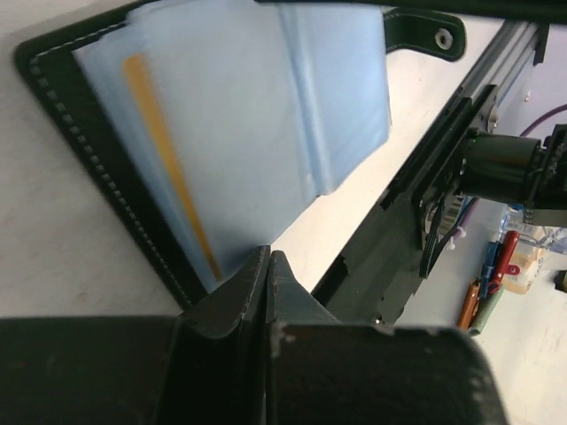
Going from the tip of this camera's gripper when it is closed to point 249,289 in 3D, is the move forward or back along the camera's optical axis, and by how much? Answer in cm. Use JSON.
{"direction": "back", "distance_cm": 5.3}

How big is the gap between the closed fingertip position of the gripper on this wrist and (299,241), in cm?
3.7

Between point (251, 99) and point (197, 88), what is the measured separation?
0.023 meters

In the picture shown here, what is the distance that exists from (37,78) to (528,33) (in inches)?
21.97

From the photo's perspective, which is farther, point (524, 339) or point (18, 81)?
point (524, 339)

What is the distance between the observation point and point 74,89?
0.274 ft

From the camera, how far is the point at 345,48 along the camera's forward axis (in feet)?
0.481

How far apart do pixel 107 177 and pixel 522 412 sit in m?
2.397

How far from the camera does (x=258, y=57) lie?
0.115 m

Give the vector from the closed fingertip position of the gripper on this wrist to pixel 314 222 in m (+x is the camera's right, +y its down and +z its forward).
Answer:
(0.023, -0.014, 0.040)

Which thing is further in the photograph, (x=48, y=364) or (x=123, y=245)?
(x=123, y=245)

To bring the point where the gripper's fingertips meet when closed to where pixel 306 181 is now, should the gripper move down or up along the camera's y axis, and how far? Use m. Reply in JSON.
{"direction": "up", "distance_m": 0.033}

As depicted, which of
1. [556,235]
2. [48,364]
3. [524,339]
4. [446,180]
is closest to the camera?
[48,364]

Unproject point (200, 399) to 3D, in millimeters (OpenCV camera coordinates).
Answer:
(-11, 25, 47)

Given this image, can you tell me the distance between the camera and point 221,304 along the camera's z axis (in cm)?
8.6

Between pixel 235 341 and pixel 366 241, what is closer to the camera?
pixel 235 341

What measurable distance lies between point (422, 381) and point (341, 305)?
8.56 inches

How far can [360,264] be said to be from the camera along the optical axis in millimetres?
249

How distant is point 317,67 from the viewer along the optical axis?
0.139 meters

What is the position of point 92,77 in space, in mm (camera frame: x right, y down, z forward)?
(-46, -34, 84)

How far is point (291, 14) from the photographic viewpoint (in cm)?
12.3

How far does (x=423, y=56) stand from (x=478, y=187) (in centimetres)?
14.8

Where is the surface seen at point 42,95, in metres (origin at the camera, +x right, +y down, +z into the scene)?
(-0.056, -0.028, 0.081)

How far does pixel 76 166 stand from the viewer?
0.094 m

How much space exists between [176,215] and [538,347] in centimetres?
250.1

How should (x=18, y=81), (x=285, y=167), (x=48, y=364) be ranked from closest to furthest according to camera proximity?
(x=48, y=364) < (x=18, y=81) < (x=285, y=167)

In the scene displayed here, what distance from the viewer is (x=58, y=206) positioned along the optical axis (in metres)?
0.093
